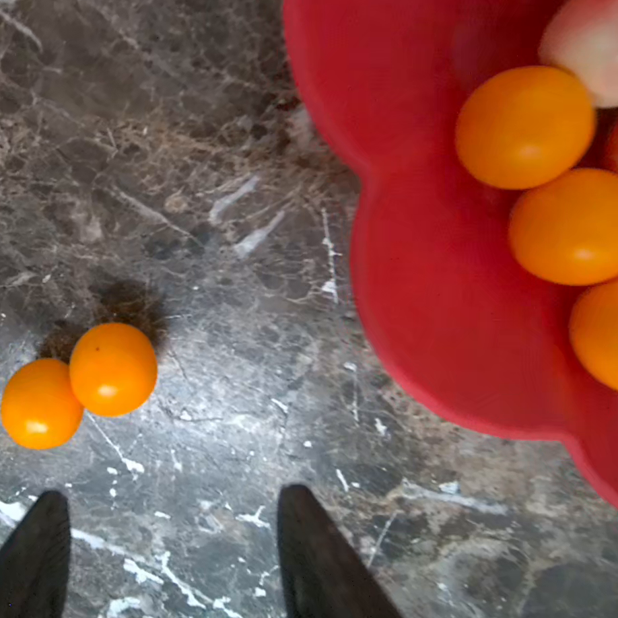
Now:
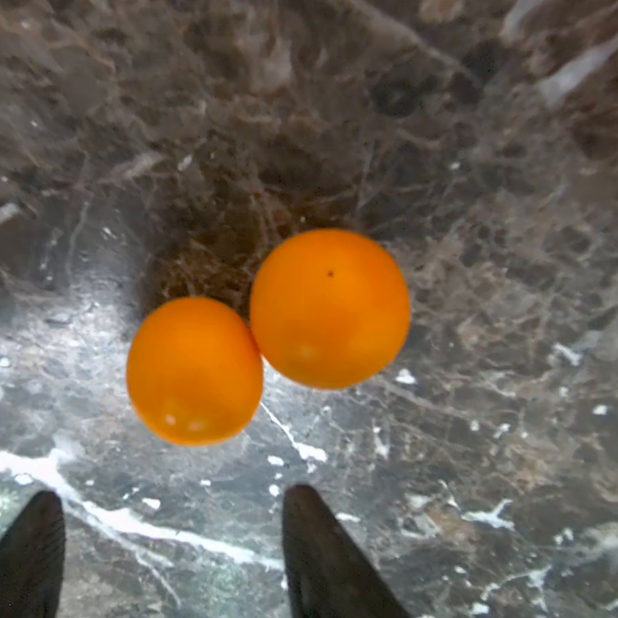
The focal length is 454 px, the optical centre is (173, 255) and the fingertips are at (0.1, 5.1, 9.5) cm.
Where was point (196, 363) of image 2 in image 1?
[49, 399]
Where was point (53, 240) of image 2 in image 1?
out of view
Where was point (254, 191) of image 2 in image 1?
[86, 296]
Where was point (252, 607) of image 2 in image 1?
[106, 585]
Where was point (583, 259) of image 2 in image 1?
[277, 346]
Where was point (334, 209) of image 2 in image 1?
[132, 309]
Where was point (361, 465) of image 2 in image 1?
[166, 476]
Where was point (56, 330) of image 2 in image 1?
out of view
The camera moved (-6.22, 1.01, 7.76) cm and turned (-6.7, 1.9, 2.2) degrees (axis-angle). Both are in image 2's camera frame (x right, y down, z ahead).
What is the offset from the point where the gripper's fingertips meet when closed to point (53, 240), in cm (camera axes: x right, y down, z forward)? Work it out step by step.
Same point in image 1: out of view, so can't triangulate
Estimated depth ≈ 12.0 cm
Right of the camera = (x - centre x) · depth / focal length = (53 - 173) · 12.0 / 454 = -3.2 cm
Down from the camera = (y - centre y) · depth / focal length = (240 - 255) · 12.0 / 454 = -0.4 cm
From the fingertips = (right, down, depth) - fingertips = (-3.2, -0.4, 12.0) - (0.1, 5.1, 9.5) = (-3.3, -5.5, 2.5) cm
Between the fingers? no
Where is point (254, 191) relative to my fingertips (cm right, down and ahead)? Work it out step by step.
Same point in image 1: (86, 296)
Lens distortion: small
With the camera's turn undone = (86, 296) rotated by (6.7, -1.9, -2.2) degrees = (71, 247)
Shift in x = 71 - 254 = -183 px
Pixels from centre = 71 - 173 = -102 px
Depth = (focal length · move right - pixels from centre · move ahead) / shift = (454 · (-6.22) - (-102) · 7.76) / (-183) = (-2823.88 - (-791.52)) / (-183) = -2032.36 / (-183) = 11.1 cm
Right of the camera = (x - centre x) · depth / focal length = (254 - 173) · 11.1 / 454 = 2.0 cm
Down from the camera = (y - centre y) · depth / focal length = (191 - 255) · 11.1 / 454 = -1.6 cm
From the fingertips = (right, down, depth) - fingertips = (2.0, -1.6, 11.1) - (0.1, 5.1, 9.5) = (1.9, -6.7, 1.6) cm
Between the fingers? no
